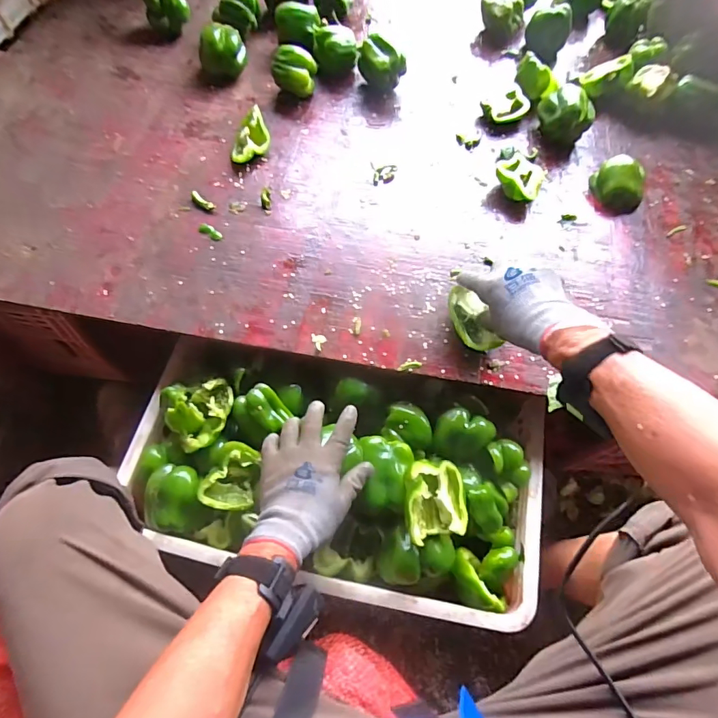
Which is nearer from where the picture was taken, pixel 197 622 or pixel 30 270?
pixel 197 622

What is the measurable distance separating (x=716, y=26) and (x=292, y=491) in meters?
1.08

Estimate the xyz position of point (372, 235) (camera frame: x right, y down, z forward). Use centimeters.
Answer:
(1.9, -18.0, 65.5)

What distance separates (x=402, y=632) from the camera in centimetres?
74.0

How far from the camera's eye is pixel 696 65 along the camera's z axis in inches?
34.30

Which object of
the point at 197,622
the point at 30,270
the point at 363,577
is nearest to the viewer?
the point at 197,622

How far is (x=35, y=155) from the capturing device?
2.250 feet

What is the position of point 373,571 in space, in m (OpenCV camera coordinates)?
(0.017, 0.254, 0.537)

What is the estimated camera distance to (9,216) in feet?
2.10

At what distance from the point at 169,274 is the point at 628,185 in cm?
67.4

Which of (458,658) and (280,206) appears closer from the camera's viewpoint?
(280,206)

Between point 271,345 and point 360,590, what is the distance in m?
0.30

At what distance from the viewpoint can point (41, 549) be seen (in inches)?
14.61

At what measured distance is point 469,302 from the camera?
0.56 meters

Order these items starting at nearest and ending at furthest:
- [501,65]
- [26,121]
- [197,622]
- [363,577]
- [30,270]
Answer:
[197,622] < [363,577] < [30,270] < [26,121] < [501,65]

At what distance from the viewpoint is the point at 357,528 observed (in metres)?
0.55

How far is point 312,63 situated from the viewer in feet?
2.42

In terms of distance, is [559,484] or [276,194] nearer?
[276,194]

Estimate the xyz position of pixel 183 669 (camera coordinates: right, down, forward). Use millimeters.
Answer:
(-124, 219, 318)

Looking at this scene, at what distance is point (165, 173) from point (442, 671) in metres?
0.89

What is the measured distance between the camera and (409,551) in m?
0.51

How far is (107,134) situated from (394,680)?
0.85 metres

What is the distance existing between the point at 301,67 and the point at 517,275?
540 millimetres
